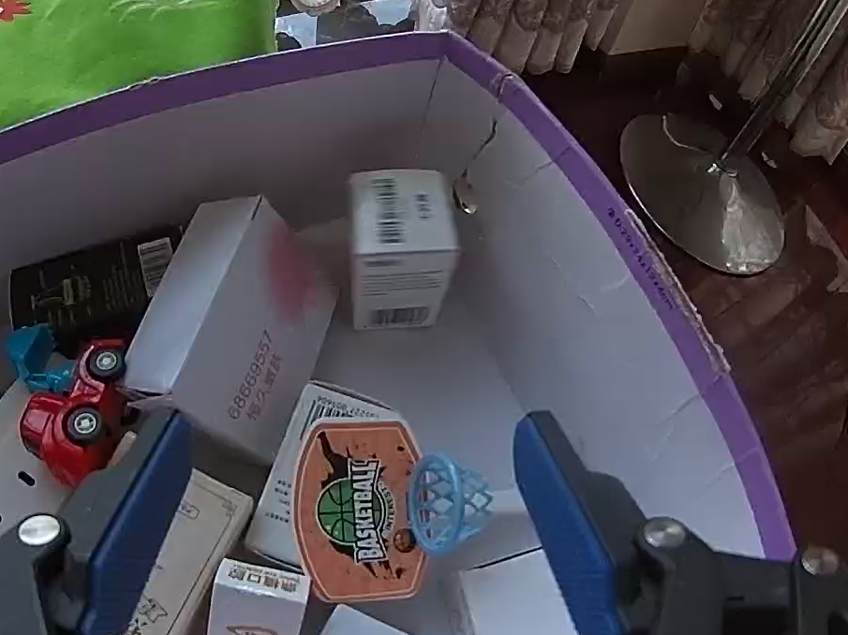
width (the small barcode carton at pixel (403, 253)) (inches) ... 1.6
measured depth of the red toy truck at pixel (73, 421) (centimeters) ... 17.1
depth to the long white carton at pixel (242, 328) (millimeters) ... 208
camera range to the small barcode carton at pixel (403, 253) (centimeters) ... 21.3
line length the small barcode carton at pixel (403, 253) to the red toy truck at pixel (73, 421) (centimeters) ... 13.2
